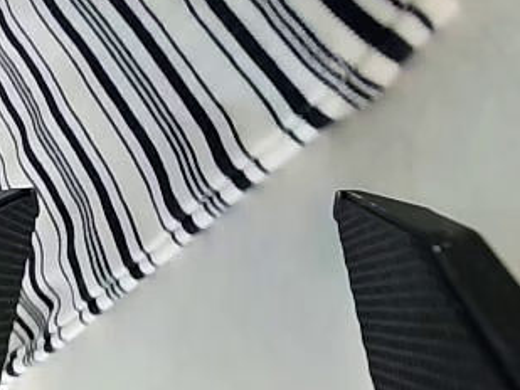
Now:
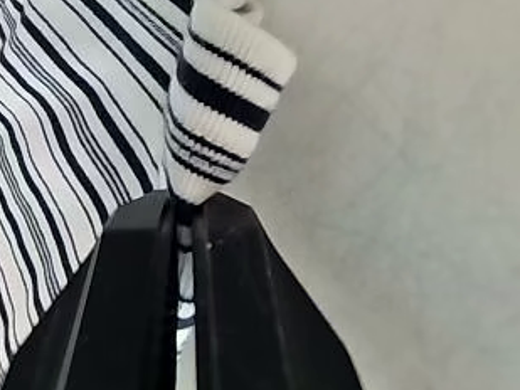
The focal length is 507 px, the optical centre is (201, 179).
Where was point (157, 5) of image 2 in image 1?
out of view
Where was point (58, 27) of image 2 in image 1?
out of view
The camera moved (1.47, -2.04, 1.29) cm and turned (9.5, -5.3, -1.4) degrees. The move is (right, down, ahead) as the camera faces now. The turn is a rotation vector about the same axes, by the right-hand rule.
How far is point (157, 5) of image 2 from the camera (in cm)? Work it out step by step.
In image 1: out of view, so can't triangulate
Depth ≈ 14.6 cm
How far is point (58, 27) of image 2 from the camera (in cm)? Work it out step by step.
In image 1: out of view, so can't triangulate
Depth ≈ 17.8 cm
